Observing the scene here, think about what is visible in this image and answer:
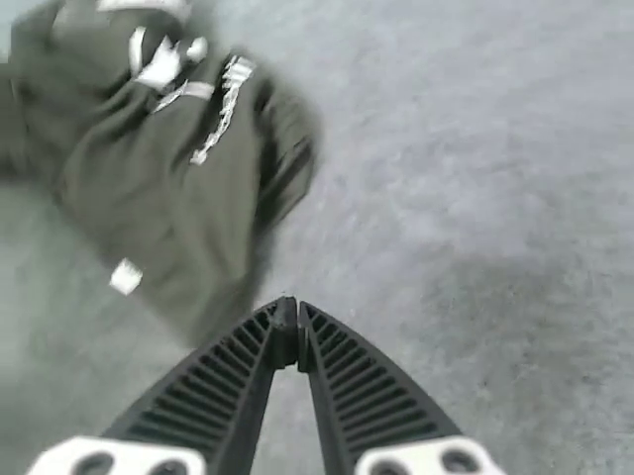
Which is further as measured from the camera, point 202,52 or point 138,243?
point 202,52

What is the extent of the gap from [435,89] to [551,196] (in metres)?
0.104

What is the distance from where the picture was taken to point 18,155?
0.282 metres

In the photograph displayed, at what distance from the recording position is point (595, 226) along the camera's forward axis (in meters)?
0.278

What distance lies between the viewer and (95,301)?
0.269m

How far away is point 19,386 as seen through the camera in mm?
257

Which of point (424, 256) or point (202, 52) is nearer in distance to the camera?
point (424, 256)

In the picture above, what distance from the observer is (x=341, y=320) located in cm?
26.5

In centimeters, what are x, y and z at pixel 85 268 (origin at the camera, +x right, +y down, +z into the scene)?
(-14.8, 1.9, 27.5)

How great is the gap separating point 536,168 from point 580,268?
0.223 ft

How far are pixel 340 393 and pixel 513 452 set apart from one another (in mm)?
199

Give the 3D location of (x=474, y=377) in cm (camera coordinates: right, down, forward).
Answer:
(8.4, 8.0, 25.5)

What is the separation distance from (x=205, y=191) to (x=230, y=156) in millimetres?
27

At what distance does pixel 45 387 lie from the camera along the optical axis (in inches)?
10.11

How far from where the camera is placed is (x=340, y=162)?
11.52 inches

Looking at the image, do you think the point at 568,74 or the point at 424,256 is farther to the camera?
the point at 568,74

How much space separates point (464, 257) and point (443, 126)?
0.091m

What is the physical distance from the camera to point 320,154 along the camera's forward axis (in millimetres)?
294

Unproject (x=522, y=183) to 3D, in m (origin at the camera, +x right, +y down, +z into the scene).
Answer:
(0.125, -0.035, 0.286)

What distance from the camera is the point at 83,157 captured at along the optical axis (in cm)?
28.4

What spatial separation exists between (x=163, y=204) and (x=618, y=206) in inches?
11.29
